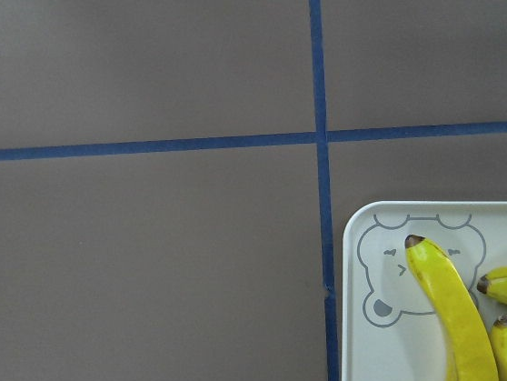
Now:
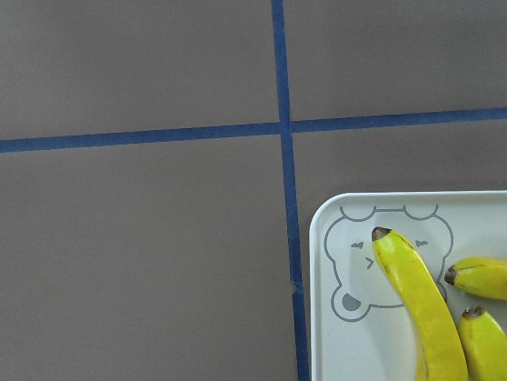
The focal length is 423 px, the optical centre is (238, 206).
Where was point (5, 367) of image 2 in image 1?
[52, 359]
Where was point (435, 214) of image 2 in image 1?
[468, 223]
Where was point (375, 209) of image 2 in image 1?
[409, 217]
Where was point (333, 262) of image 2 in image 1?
[365, 268]
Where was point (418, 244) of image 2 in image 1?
[451, 252]
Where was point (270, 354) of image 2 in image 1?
[302, 355]
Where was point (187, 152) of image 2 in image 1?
[226, 159]
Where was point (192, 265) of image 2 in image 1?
[229, 268]
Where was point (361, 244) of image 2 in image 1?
[393, 251]
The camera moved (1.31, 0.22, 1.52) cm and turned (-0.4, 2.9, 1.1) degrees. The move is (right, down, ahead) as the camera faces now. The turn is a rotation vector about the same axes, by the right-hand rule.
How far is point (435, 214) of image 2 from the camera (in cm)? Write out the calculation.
In image 1: (468, 223)
Lens distortion: small
With the camera's turn undone = (468, 223) rotated by (0.4, -2.9, -1.1) degrees = (441, 216)
Disparity in x = 441 − 435 = 6 px, too small to triangulate
Depth ≈ 36.4 cm
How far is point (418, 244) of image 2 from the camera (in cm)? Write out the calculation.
In image 1: (451, 252)
Lens distortion: small
With the camera's turn undone = (451, 252) rotated by (0.4, -2.9, -1.1) degrees = (425, 244)
Disparity in x = 425 − 418 = 7 px, too small to triangulate
Depth ≈ 36.5 cm
